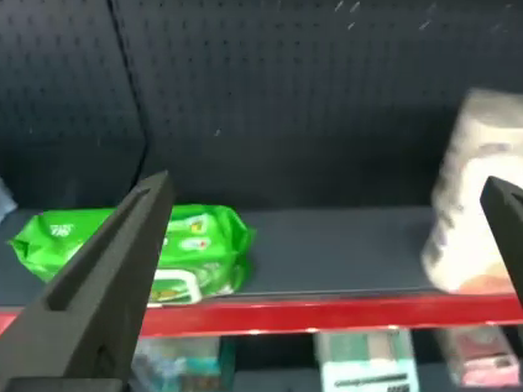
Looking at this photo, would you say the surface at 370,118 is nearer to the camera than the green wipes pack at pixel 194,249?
no
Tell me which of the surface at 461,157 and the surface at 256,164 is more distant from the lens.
the surface at 256,164
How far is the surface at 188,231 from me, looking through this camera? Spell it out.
forty centimetres
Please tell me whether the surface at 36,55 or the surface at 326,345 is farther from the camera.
the surface at 326,345
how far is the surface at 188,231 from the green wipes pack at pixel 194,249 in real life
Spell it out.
two centimetres
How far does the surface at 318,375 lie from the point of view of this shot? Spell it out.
seventy-seven centimetres
